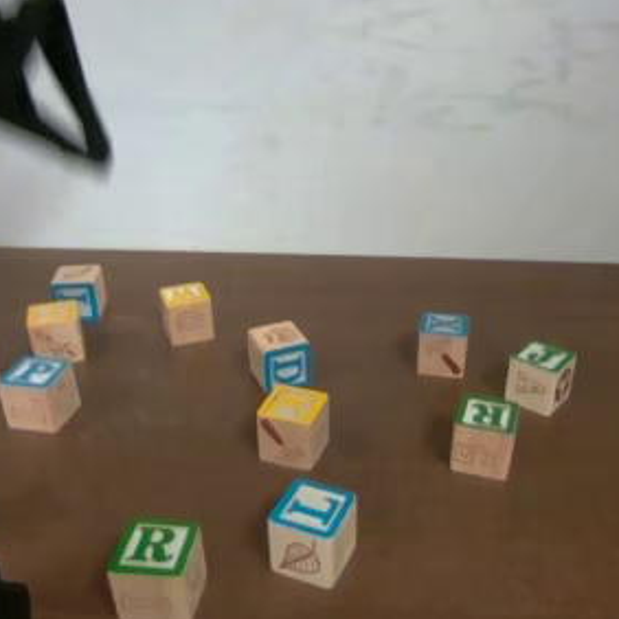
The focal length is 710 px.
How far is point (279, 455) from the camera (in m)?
0.390
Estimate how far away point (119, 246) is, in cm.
65.8
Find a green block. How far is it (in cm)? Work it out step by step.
Position in the image: (154, 547)
Edge pixels: (118, 544), (191, 549)
Apparent size = √((191 - 118)² + (549 - 544)²) = 73 px
Real size ≈ 3.0 cm
Depth = focal length · real size / apparent size = 710 · 3.0 / 73 = 29.2 cm
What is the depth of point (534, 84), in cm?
58.1
